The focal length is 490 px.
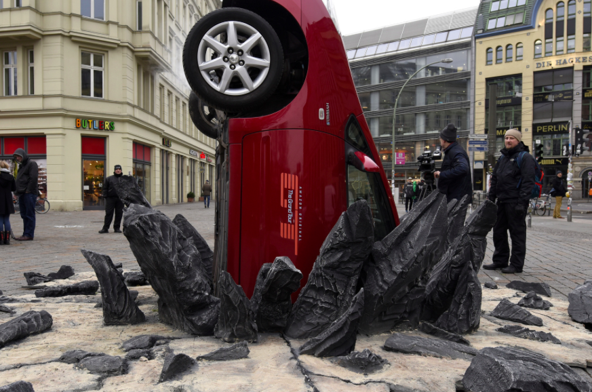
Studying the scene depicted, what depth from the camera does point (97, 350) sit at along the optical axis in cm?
273

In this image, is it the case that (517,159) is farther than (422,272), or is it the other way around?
(517,159)

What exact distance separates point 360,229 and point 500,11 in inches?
2266

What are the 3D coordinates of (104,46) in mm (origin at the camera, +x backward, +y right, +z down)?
(-23838, -9397, -7314)

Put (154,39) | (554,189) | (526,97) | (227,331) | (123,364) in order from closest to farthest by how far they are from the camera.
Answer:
(123,364)
(227,331)
(554,189)
(154,39)
(526,97)

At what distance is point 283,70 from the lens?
330 centimetres

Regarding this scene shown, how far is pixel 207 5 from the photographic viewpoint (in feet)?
132

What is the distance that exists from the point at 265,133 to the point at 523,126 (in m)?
52.7

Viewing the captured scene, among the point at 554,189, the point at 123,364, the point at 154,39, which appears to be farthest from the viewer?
the point at 154,39

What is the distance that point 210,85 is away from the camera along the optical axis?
319 cm

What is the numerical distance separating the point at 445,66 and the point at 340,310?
180 ft

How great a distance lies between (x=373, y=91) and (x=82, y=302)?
2235 inches

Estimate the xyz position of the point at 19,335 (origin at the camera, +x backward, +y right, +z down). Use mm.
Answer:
(-2899, -1653, 832)

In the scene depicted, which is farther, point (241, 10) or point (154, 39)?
point (154, 39)

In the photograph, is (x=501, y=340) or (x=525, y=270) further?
(x=525, y=270)

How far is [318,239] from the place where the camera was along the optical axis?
3328 mm

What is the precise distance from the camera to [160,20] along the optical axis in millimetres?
27252

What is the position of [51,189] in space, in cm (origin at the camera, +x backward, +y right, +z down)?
(-2301, -1156, -31)

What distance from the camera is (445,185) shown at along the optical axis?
19.5ft

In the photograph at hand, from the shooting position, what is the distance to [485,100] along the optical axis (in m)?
51.5

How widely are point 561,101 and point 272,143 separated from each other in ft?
175

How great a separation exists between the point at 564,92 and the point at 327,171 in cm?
5317

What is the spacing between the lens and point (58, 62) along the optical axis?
2283 cm
